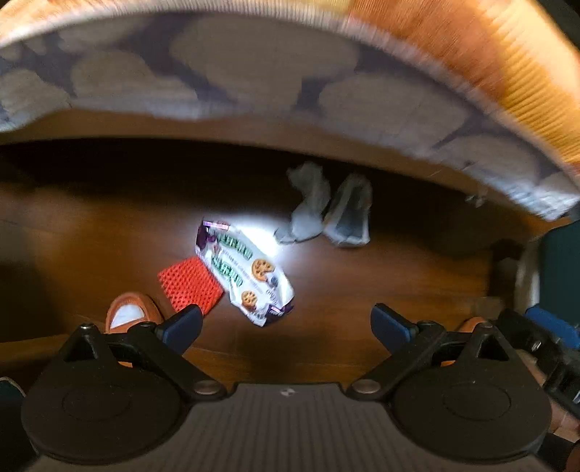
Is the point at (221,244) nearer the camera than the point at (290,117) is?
No

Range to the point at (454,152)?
That's 183 millimetres.

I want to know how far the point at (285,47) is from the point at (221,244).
Close to 305 millimetres.

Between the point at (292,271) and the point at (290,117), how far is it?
It's about 268 millimetres.

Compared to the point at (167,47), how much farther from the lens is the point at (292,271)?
Approximately 299 millimetres.

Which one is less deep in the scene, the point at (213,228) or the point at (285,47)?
The point at (285,47) sits closer.

